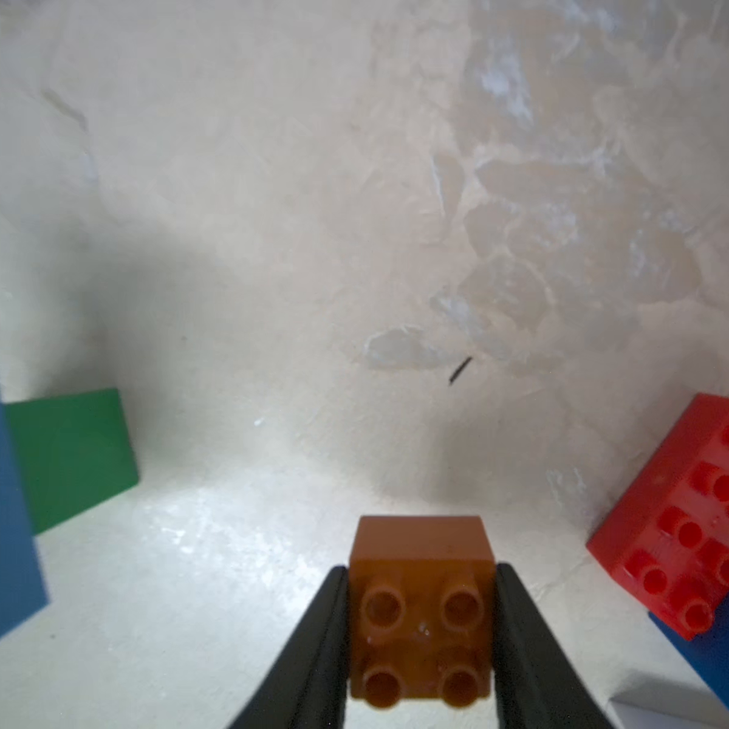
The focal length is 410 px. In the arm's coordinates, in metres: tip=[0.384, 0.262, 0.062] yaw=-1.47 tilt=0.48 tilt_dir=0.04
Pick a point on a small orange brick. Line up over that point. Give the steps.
Small orange brick: at (421, 624)
Spot straight below the gripper: (425, 594)
Error right in the picture ~ -0.001 m
Error up in the picture ~ -0.001 m
Picture right, in the arm's axes = (cos(yaw), sin(yaw)) = (cos(-1.47), sin(-1.47)) = (0.101, -0.995)
Picture up, in the arm's axes = (-sin(yaw), cos(yaw)) = (0.995, 0.101)
Move = error right * picture right + error up * picture up = -0.001 * (0.101, -0.995) + (-0.001) * (0.995, 0.101) = (-0.001, 0.001) m
Goal = tip + move = (0.384, 0.262) + (-0.001, 0.001) = (0.383, 0.263) m
Length of the move = sqrt((-0.001)**2 + 0.001**2) = 0.001 m
Lined up before moving (within 0.02 m)? 0.001 < 0.02, so yes
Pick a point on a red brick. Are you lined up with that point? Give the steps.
Red brick: at (697, 505)
Spot straight below the gripper: (425, 594)
Error right in the picture ~ 0.084 m
Error up in the picture ~ 0.011 m
Picture right, in the arm's axes = (cos(yaw), sin(yaw)) = (cos(-1.47), sin(-1.47)) = (0.101, -0.995)
Picture up, in the arm's axes = (-sin(yaw), cos(yaw)) = (0.995, 0.101)
Move = error right * picture right + error up * picture up = 0.084 * (0.101, -0.995) + 0.011 * (0.995, 0.101) = (0.019, -0.082) m
Goal = tip + move = (0.384, 0.262) + (0.019, -0.082) = (0.403, 0.180) m
Length of the move = sqrt(0.019**2 + (-0.082)**2) = 0.084 m
Lined up (within 0.02 m)? 0.084 >= 0.02, so no
